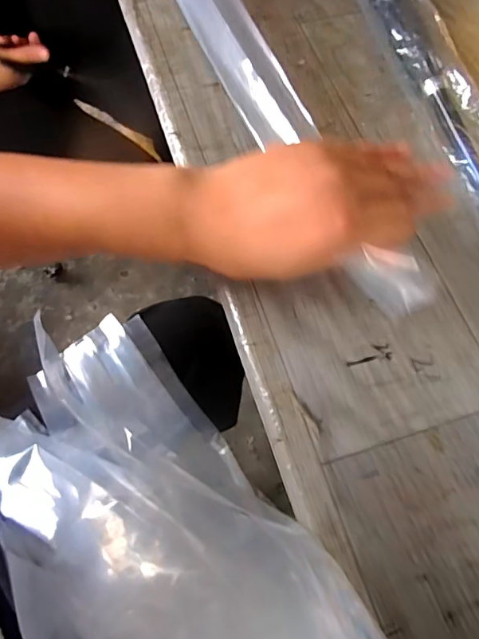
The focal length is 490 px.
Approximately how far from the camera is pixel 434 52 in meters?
0.343

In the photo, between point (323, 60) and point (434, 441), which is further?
point (323, 60)

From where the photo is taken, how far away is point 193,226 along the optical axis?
0.250 metres

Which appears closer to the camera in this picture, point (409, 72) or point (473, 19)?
point (409, 72)

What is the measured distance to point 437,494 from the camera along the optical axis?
0.903 ft

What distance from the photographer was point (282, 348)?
0.966 ft

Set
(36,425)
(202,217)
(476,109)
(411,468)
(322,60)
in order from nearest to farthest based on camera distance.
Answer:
1. (202,217)
2. (411,468)
3. (476,109)
4. (322,60)
5. (36,425)

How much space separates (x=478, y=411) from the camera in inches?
11.51

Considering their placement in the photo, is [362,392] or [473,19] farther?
[473,19]

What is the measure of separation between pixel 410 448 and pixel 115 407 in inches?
10.45

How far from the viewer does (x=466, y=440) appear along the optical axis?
287mm

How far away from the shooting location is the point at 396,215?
0.826ft

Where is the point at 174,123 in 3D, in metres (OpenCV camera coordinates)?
(-0.049, -0.146, 0.346)

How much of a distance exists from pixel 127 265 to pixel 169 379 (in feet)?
2.262

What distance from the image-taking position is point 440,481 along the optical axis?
27.8 cm

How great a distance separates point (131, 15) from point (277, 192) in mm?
262

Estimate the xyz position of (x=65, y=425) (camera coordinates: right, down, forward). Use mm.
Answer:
(-155, 91, 435)

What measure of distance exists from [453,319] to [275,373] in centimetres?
11.5

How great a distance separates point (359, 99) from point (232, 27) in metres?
0.111

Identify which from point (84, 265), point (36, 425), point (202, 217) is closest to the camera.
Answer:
point (202, 217)

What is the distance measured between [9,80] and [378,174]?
1.667 ft

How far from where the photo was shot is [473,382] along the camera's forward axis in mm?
297

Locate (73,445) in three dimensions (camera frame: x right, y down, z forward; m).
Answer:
(-0.142, 0.104, 0.418)
